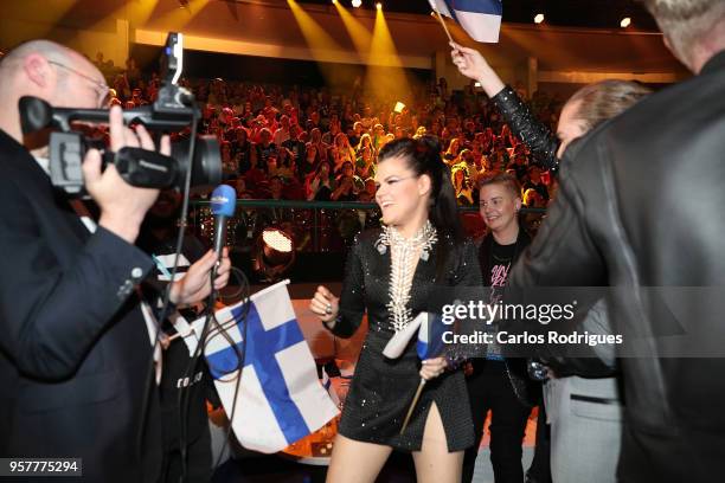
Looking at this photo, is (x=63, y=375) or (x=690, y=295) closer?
(x=690, y=295)

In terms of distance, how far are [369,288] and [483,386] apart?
1.09 metres

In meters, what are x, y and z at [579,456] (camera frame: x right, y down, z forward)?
(0.71, 0.70, 2.01)

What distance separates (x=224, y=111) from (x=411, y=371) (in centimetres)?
939

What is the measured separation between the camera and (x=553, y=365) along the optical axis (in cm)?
204

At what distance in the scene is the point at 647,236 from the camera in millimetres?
1133

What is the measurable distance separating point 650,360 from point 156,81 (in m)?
11.7

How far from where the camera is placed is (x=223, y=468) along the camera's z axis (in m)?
3.93

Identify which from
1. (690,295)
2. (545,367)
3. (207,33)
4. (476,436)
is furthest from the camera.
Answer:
(207,33)

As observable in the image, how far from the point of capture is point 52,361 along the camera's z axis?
1407 mm

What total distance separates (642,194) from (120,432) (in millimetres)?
1377

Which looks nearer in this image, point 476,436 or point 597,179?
point 597,179

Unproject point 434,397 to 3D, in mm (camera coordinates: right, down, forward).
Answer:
(298, 648, 2557)

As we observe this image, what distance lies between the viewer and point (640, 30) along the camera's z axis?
17.0 m

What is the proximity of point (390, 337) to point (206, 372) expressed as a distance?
2.66 ft

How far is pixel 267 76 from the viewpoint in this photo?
1622 cm

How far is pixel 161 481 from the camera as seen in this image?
2119 mm

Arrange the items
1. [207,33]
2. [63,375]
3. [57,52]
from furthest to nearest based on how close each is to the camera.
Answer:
[207,33] → [57,52] → [63,375]

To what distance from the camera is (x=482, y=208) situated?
3734mm

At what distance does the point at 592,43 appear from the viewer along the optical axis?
18.1m

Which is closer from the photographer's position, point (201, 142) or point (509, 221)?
point (201, 142)

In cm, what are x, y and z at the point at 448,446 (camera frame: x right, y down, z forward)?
(35, 83, 249)

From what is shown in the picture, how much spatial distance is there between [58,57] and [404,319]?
1.62 m
